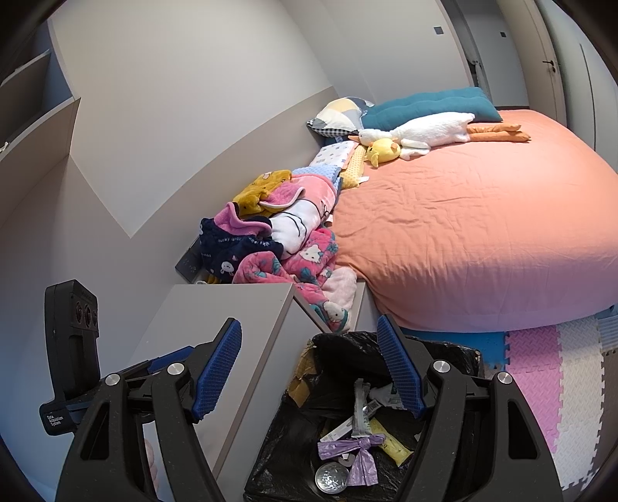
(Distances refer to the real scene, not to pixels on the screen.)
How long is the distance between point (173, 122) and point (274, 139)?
64.0 centimetres

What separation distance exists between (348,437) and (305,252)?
570 mm

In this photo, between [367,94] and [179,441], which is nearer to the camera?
[179,441]

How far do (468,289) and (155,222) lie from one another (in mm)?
1038

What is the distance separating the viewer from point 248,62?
1.04m

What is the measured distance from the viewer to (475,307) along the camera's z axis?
0.66m

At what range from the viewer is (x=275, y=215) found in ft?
2.71

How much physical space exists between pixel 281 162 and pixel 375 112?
910 millimetres

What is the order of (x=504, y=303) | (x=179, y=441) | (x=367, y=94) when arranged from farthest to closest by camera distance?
(x=367, y=94) → (x=504, y=303) → (x=179, y=441)

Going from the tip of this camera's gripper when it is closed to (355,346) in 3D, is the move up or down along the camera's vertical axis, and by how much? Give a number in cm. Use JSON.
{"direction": "down", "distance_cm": 12.1}

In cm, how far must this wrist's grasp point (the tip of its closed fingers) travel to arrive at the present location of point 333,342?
31.8

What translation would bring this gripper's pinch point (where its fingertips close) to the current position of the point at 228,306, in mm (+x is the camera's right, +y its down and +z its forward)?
(-174, 63, 350)

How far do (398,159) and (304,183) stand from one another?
0.63 m

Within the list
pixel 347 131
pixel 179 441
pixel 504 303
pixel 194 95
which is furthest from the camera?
pixel 347 131

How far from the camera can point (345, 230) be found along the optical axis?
3.109 feet

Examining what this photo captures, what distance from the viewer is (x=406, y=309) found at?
790 millimetres

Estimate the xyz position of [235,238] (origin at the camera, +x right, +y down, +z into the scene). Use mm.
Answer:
(-221, -62, 675)

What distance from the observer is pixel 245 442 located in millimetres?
288

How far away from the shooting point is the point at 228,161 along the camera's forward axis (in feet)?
3.05

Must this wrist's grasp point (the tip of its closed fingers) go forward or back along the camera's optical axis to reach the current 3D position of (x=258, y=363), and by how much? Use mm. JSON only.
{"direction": "forward", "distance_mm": 214}

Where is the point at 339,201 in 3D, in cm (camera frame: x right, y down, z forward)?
(14.5, -28.8, 114.1)

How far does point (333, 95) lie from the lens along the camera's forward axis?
2098 mm

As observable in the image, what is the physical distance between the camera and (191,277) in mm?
753

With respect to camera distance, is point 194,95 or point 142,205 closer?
point 142,205

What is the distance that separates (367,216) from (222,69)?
1066 mm

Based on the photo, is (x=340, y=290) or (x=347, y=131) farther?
(x=347, y=131)

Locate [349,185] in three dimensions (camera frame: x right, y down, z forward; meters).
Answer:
(0.207, -0.392, 1.194)
